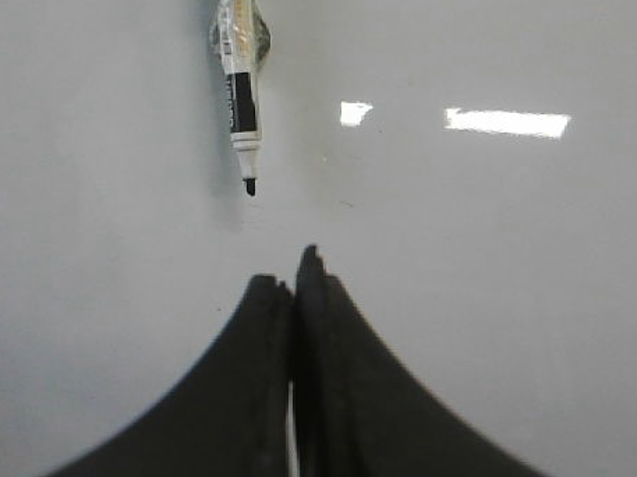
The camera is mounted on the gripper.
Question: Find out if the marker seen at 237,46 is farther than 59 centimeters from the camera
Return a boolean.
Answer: False

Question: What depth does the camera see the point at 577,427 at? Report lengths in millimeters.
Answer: It's roughly 371 millimeters from the lens.

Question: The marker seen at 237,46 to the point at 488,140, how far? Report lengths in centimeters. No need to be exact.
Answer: Close to 14 centimeters.

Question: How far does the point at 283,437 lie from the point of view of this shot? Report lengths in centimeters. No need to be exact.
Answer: Around 8 centimeters.

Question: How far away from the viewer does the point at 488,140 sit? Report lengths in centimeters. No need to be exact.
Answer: Approximately 35 centimeters.

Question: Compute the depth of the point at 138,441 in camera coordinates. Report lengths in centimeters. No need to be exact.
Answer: It's about 7 centimeters away.

